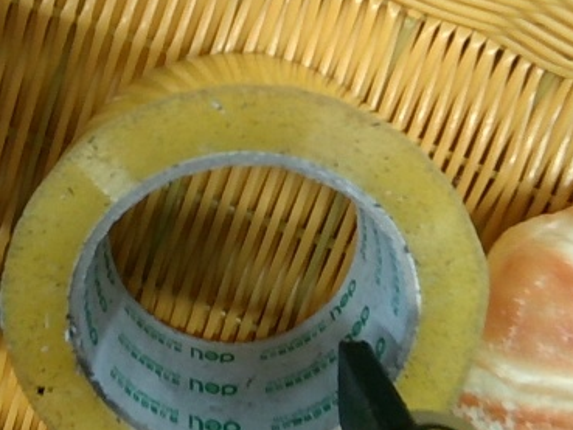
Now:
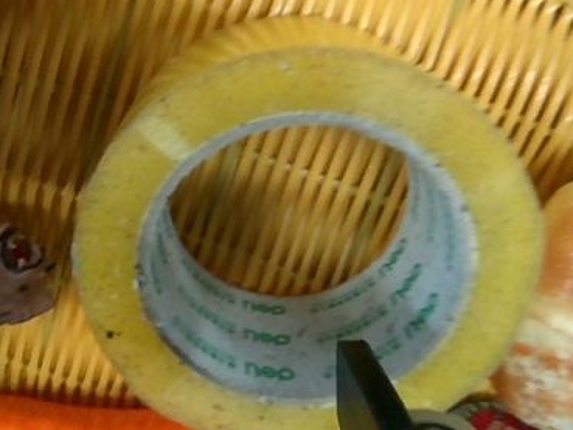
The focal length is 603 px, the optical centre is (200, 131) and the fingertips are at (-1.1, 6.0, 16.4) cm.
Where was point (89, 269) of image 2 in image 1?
[17, 320]
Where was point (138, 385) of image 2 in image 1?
out of view
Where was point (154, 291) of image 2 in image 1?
[88, 342]
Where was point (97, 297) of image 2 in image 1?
[26, 350]
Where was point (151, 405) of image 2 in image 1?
out of view
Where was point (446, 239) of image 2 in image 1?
[392, 282]
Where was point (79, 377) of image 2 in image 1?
out of view
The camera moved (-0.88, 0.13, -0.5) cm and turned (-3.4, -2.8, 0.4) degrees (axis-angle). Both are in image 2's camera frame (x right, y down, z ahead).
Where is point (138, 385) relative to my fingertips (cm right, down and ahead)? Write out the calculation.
Same point in image 1: out of view, so can't triangulate
Estimated depth ≈ 16.1 cm
Right of the camera = (x - centre x) × depth / focal length = (138 - 200) × 16.1 / 603 = -1.7 cm
Down from the camera = (y - centre y) × depth / focal length = (385 - 131) × 16.1 / 603 = 6.8 cm
Offset = (right, down, depth) - fingertips = (-1.7, 6.8, 16.1) - (-1.1, 6.0, 16.4) = (-0.6, 0.8, -0.3) cm
Between the fingers? yes
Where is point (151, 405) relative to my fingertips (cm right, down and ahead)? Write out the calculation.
Same point in image 1: out of view, so can't triangulate
Estimated depth ≈ 16.4 cm
Right of the camera = (x - centre x) × depth / focal length = (151 - 200) × 16.4 / 603 = -1.3 cm
Down from the camera = (y - centre y) × depth / focal length = (405 - 131) × 16.4 / 603 = 7.5 cm
Offset = (right, down, depth) - fingertips = (-1.3, 7.5, 16.4) - (-1.1, 6.0, 16.4) = (-0.2, 1.5, 0.0) cm
Between the fingers? maybe
